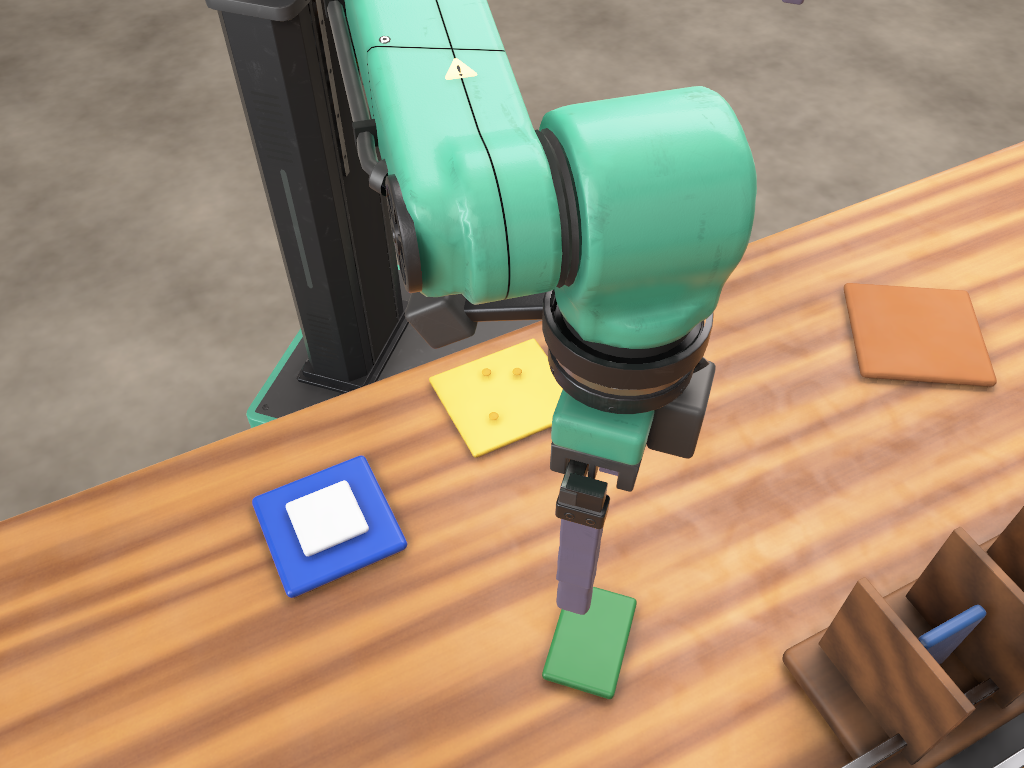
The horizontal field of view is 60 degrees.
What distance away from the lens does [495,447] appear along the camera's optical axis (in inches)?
27.41

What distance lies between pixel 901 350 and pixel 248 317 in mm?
1415

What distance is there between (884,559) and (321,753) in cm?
40.6

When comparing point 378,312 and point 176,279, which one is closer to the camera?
point 378,312

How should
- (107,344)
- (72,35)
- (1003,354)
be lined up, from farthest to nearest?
(72,35), (107,344), (1003,354)

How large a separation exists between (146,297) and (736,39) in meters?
1.763

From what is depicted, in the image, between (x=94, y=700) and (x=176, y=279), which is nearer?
(x=94, y=700)

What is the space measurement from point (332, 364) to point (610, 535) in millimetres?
826

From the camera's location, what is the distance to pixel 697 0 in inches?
106.77

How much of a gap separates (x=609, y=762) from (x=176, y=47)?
252.9 cm

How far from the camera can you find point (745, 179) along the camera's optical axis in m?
0.294

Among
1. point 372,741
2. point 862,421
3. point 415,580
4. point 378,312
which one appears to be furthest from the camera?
point 378,312

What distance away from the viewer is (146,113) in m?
2.332

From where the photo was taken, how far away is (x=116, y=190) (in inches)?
83.78

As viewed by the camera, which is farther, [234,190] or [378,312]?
[234,190]

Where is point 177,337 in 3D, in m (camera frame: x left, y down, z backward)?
(0.682, -0.095, -1.824)

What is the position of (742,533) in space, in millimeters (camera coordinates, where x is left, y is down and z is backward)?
(-168, 109, -652)

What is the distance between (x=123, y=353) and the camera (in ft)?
5.892

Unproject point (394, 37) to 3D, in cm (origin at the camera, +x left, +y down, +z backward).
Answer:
(4.2, -12.5, -32.2)

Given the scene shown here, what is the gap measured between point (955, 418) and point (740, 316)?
0.192 meters

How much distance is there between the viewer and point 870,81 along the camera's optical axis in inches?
95.56

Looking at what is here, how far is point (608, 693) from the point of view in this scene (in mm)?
569

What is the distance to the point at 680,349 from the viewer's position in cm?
35.8
